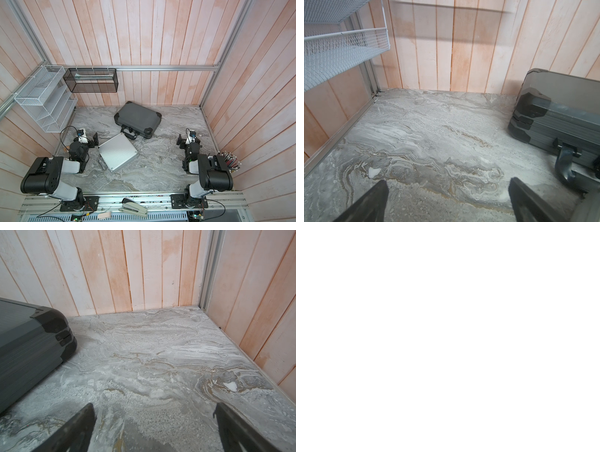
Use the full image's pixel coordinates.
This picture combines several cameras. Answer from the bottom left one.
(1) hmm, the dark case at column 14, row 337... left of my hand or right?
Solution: left
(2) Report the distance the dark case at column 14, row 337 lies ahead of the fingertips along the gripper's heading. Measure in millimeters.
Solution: 103
